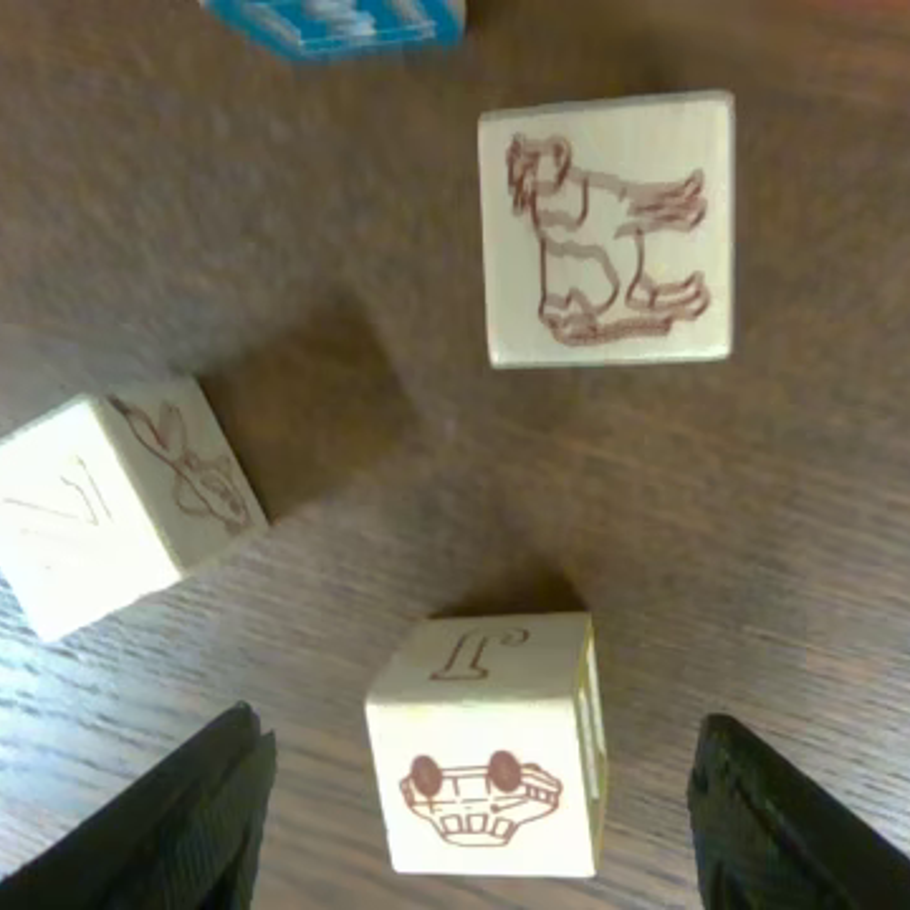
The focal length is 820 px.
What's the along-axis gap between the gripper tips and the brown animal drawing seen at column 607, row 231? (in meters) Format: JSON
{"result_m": 0.029}

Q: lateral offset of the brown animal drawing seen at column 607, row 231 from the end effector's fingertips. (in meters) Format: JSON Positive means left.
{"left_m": -0.016}

